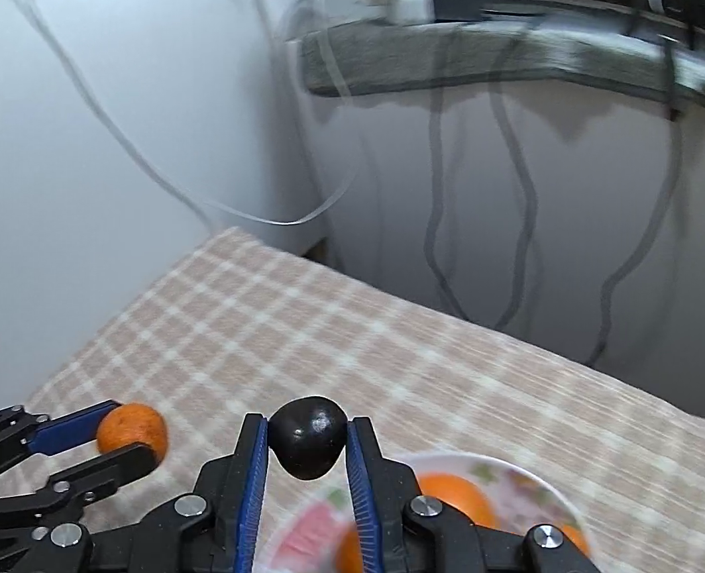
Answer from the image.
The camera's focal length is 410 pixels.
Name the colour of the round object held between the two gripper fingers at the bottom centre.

Black or very dark

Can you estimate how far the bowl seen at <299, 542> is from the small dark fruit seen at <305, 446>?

127 mm

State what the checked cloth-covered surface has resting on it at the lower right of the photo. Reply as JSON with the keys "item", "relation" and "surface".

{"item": "floral dish with orange fruits", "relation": "on", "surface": "checked cloth"}

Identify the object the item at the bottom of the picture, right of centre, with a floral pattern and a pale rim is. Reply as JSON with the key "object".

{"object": "plate"}

